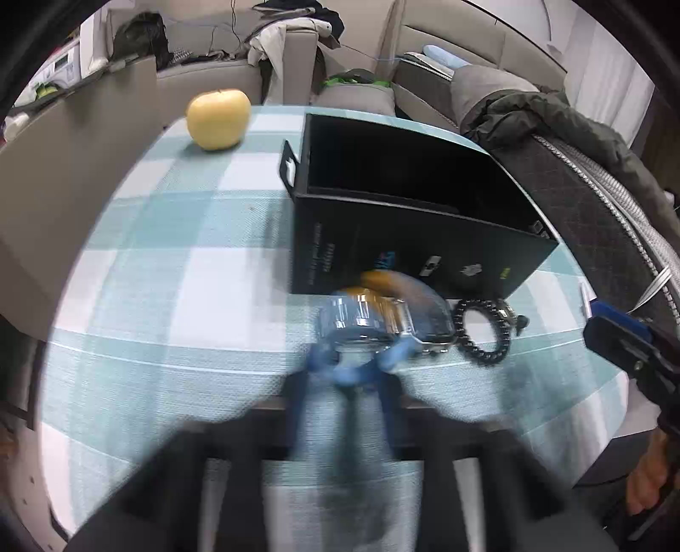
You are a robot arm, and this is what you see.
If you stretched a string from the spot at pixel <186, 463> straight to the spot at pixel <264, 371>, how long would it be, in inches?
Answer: 3.2 in
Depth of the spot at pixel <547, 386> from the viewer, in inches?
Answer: 5.8 in
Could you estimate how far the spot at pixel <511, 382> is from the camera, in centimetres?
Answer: 14.7 cm
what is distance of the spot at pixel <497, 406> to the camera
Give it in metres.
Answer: 0.136 m
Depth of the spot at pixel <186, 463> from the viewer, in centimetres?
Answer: 4.8 cm
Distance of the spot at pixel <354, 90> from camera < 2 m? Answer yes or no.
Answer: yes
